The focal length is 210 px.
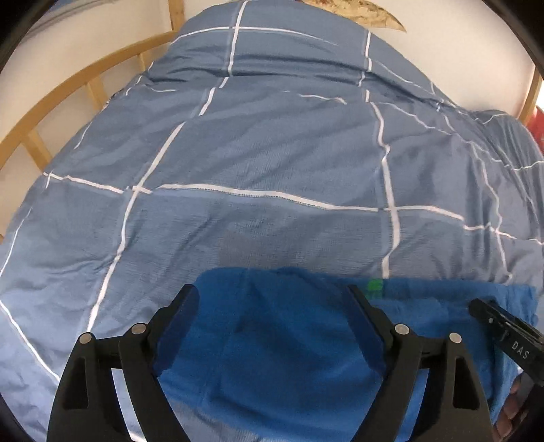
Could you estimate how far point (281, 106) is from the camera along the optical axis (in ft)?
1.011

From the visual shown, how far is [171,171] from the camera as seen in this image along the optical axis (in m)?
0.239

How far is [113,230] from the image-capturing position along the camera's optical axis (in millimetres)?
215

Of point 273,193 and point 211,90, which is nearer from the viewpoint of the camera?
point 273,193

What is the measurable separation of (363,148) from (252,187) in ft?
0.548

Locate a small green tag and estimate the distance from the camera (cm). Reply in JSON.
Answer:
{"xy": [374, 285], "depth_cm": 17.8}

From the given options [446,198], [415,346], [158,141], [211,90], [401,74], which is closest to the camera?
[415,346]

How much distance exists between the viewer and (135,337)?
0.206ft

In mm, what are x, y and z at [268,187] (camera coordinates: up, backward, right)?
(47, -227, -1)

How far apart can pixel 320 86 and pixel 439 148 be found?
272mm

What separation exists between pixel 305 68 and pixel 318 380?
552mm

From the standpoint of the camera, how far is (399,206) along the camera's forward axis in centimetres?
21.4

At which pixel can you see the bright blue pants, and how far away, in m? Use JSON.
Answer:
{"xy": [282, 343], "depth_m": 0.133}

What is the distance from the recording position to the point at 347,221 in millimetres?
214

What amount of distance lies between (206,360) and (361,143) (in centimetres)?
30.9

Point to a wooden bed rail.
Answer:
(68, 92)

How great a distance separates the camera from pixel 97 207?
22.6 cm

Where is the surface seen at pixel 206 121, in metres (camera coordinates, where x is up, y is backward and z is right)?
(0.174, -0.291, -0.101)

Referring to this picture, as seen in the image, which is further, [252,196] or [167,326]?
[252,196]

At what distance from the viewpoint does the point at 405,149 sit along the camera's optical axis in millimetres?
260
